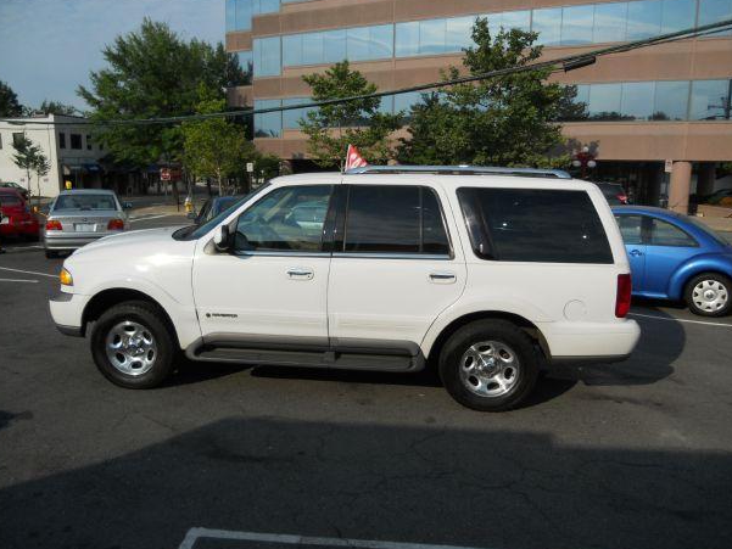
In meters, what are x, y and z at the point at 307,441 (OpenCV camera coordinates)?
(-0.43, 1.22, 4.46)

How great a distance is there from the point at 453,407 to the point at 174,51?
49.2 metres

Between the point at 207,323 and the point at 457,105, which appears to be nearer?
the point at 207,323

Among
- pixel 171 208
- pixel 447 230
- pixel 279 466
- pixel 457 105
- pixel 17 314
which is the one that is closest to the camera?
pixel 279 466

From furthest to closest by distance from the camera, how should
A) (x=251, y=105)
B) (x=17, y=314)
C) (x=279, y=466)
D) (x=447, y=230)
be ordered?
(x=251, y=105) → (x=17, y=314) → (x=447, y=230) → (x=279, y=466)

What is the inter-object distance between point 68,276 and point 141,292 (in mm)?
729

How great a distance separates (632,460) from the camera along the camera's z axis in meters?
4.30

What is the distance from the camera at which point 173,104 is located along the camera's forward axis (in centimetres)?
4798

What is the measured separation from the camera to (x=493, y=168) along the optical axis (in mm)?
5535

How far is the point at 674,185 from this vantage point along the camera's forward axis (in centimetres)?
3427

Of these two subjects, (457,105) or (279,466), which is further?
(457,105)

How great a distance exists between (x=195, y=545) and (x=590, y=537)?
2129 millimetres

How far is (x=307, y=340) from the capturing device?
5160mm

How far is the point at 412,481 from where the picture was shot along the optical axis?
12.8ft

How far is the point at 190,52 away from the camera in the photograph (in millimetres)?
48343

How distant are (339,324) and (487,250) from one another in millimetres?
1369

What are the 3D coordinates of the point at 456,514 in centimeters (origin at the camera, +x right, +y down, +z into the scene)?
(52, 140, 356)

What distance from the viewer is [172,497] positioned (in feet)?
12.0

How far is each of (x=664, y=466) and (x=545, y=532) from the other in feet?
4.39

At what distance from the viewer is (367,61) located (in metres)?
40.0

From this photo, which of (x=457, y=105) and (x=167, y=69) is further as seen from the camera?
(x=167, y=69)

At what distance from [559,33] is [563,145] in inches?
253

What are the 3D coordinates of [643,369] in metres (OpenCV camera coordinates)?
(2.90, 0.99, 6.41)
